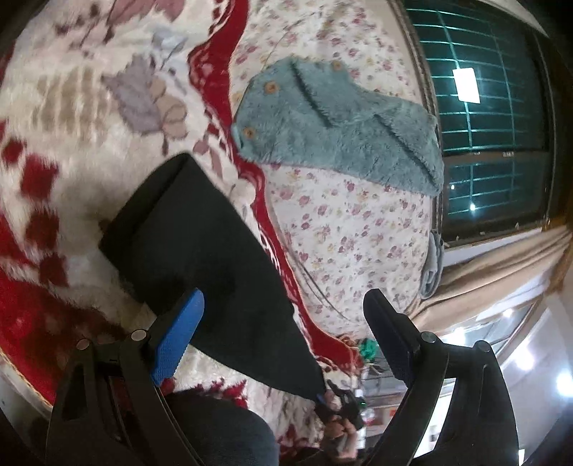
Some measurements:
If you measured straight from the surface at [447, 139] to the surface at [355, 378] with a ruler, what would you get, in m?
approximately 1.323 m
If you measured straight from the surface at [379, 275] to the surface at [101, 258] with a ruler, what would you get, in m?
approximately 0.826 m
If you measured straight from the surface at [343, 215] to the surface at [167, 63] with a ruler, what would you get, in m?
approximately 0.543 m
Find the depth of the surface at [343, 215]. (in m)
approximately 0.597 m
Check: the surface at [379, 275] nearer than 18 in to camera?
no
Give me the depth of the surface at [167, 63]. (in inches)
approximately 7.9 in
